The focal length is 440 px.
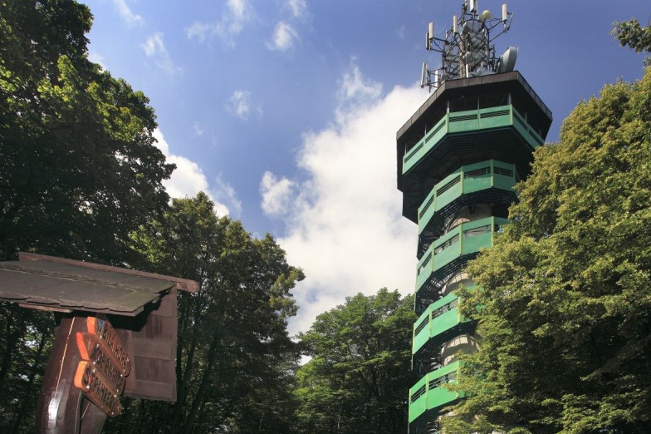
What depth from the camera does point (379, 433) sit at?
29.8m

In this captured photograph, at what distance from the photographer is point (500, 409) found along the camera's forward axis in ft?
46.2

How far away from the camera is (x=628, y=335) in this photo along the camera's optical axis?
1133cm

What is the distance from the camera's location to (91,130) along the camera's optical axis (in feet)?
40.6

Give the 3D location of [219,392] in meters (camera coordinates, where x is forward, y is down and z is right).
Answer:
(21.83, 8.74, -5.27)

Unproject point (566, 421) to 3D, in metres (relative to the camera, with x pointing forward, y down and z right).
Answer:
(11.50, 5.35, 6.33)

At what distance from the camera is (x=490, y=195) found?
83.6ft

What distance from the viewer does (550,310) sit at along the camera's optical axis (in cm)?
1176

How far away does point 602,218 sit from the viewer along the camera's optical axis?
38.0 ft

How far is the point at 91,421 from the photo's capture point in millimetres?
3910

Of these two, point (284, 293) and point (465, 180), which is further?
point (465, 180)

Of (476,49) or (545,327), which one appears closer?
(545,327)

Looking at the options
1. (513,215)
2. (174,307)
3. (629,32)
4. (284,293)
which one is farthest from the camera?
(284,293)

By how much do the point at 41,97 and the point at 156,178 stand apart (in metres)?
4.79

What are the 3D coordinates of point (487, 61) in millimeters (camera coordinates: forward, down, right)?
(33848, -11984, 12562)

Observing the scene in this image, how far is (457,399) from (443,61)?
2641 cm

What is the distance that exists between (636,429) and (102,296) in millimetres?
14326

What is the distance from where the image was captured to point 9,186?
1181cm

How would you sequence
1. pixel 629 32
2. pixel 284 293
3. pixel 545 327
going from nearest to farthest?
pixel 629 32 < pixel 545 327 < pixel 284 293

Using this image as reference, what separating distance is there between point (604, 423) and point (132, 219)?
14.4 m

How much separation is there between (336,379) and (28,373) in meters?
21.2

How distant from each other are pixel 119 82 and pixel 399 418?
30.6m
